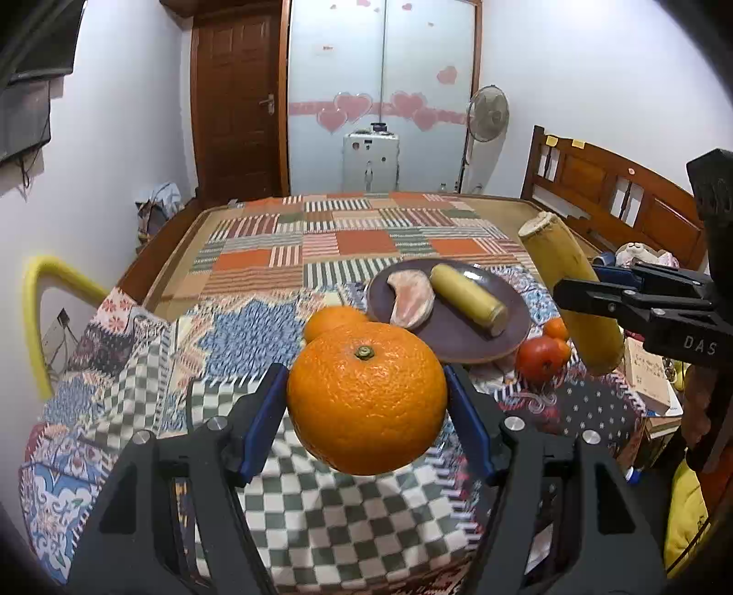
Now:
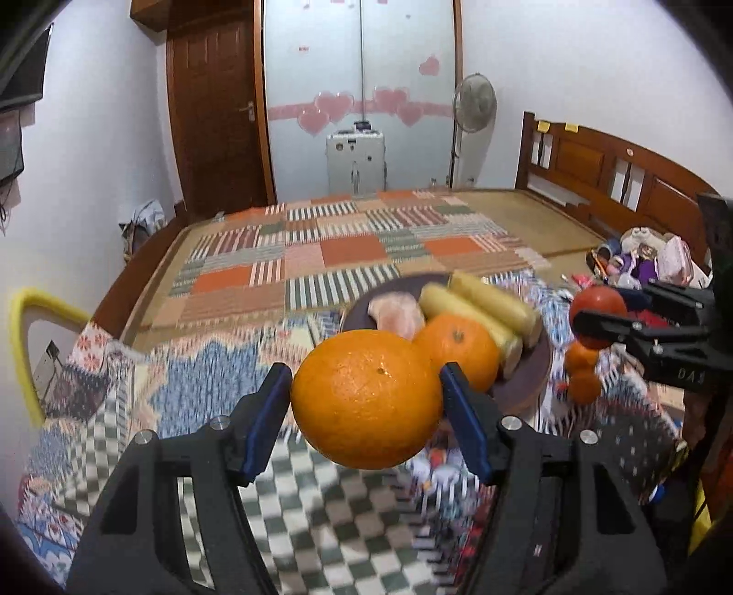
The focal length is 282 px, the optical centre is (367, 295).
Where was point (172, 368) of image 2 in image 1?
[217, 318]
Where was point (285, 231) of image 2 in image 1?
[302, 221]
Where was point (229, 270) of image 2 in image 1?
[249, 252]
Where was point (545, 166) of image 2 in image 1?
[551, 179]
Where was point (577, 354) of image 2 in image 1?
[554, 327]
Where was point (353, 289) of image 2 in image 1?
[366, 276]
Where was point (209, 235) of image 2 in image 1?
[229, 219]
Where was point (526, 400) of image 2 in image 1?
[504, 352]
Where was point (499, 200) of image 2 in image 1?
[504, 208]
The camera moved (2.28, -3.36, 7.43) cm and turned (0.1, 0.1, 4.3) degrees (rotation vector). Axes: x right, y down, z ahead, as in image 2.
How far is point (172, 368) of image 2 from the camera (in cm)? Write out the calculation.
Match in image 1: (217, 318)
Lens distortion: too large to triangulate
Depth by eye ≈ 23.9 cm
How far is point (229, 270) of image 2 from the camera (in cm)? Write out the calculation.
Match in image 1: (249, 252)
Lens distortion: too large to triangulate
Depth by eye ≈ 75.8 cm
